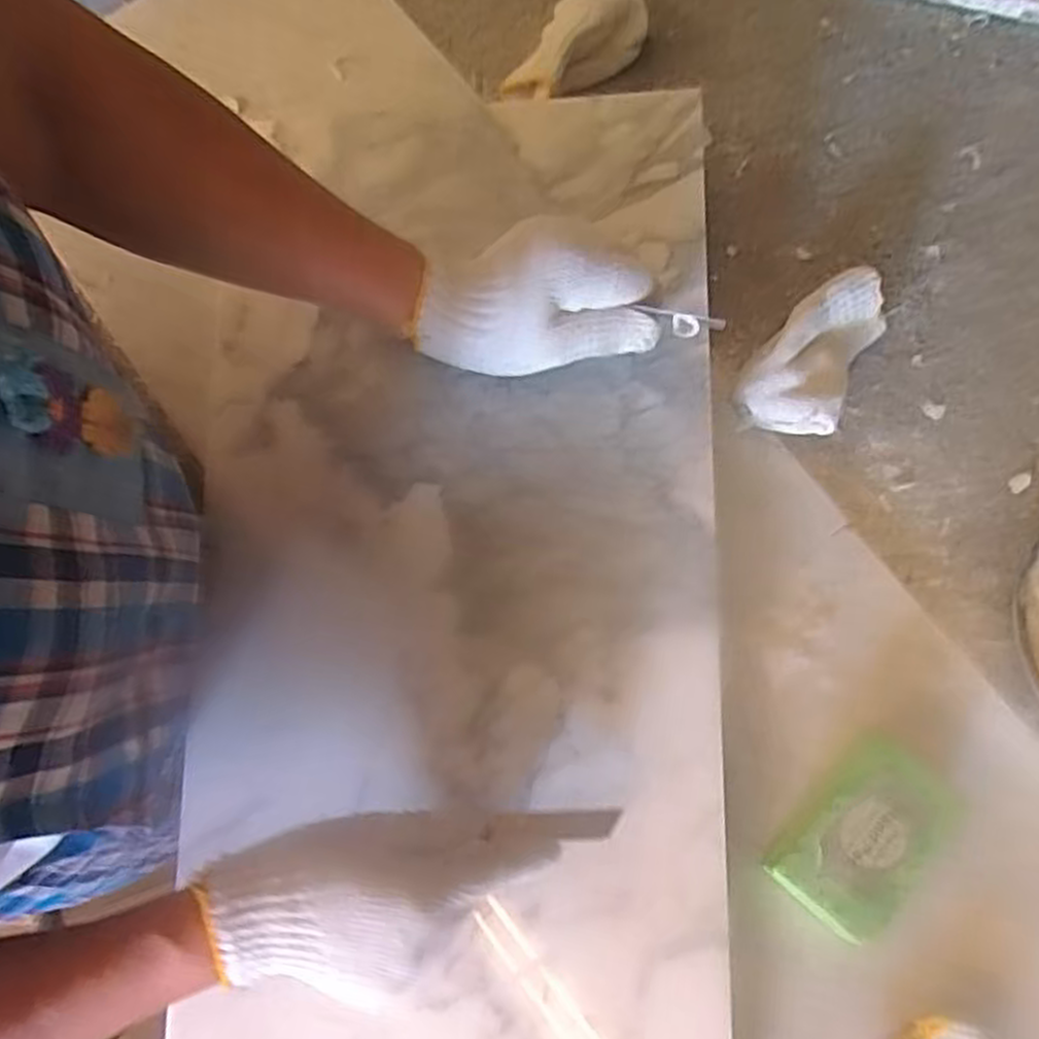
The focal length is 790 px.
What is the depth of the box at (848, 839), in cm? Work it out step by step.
Endpoints: (926, 762), (806, 910)
True span ≈ 10.2 cm
Span in pixels = sqrt((926 - 806)^2 + (910 - 762)^2) = 191 px
Distance = focal length * true span / span in pixels = 790 * 10.2 / 191 = 42.2 cm
